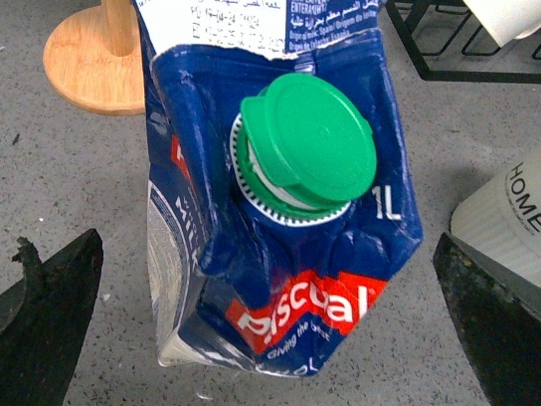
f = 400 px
Where does the wooden mug tree @ (92, 65) sit laterally compared with the fingertips? -> The horizontal offset in the image from the tool tip to the wooden mug tree @ (92, 65) is 123mm to the left.
In the direction the gripper is pointing, how far off is the wooden mug tree @ (92, 65)? -> Along the gripper's pointing direction, the wooden mug tree @ (92, 65) lies ahead of the fingertips by 255mm.
